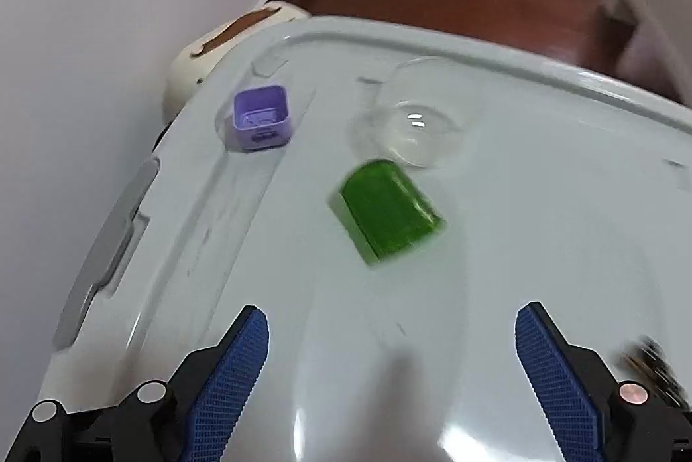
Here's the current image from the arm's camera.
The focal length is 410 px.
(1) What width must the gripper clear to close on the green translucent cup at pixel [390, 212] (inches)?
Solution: around 1.6 in
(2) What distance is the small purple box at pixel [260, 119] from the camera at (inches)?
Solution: around 8.3 in
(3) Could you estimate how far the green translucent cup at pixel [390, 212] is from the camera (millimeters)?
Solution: around 188 mm
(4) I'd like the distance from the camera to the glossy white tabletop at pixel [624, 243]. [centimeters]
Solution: around 21.1 cm
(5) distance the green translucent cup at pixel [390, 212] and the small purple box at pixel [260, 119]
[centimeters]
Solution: around 9.0 cm
